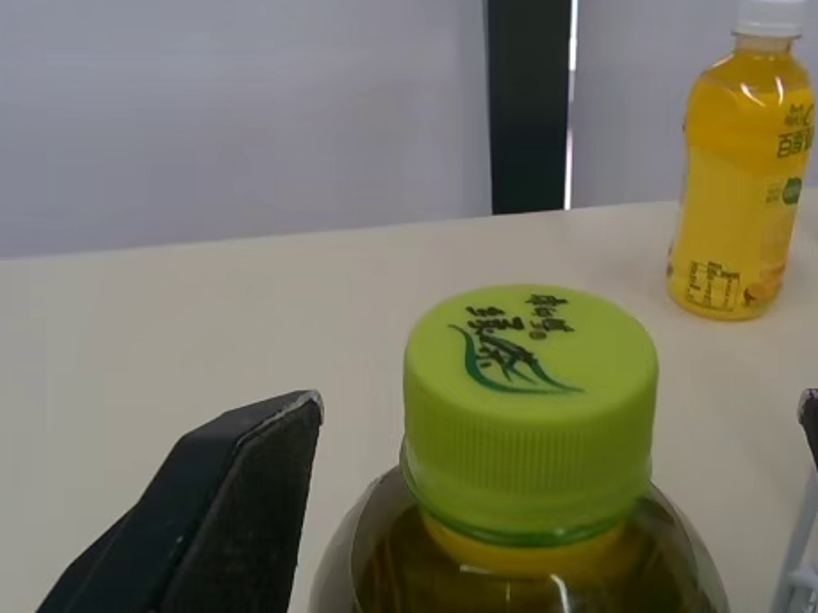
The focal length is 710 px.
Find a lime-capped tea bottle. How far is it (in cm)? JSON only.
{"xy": [531, 569], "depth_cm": 7.3}
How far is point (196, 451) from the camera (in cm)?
7.3
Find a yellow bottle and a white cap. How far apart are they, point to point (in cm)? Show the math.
Yellow bottle: pixel (749, 114), depth ≈ 32.7 cm
White cap: pixel (770, 15), depth ≈ 31.9 cm
Gap across the image ≈ 4.4 cm
Depth gap = 32.7 - 31.9 = 0.8 cm
Total distance = √(gap across the image² + depth gap²) = √(4.4² + 0.8²) = 4.5 cm
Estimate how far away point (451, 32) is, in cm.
59.1
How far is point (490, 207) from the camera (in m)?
0.686
